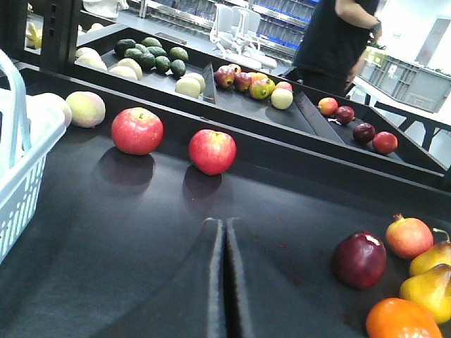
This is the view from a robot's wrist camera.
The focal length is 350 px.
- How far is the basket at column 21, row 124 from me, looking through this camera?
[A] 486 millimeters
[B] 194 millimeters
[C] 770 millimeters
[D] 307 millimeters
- [D]
